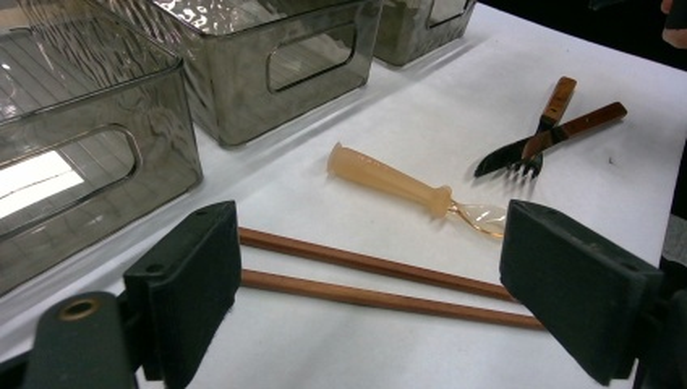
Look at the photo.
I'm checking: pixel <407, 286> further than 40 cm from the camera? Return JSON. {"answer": false}
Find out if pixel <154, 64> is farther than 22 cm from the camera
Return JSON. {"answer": false}
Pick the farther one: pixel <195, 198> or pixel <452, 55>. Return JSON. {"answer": "pixel <452, 55>"}
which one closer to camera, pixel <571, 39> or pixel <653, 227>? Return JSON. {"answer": "pixel <653, 227>"}
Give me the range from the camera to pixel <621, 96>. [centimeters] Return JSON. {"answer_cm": 36.1}
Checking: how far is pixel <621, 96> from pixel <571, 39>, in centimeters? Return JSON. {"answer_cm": 14.3}
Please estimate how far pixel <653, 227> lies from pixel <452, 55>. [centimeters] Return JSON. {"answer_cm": 24.1}
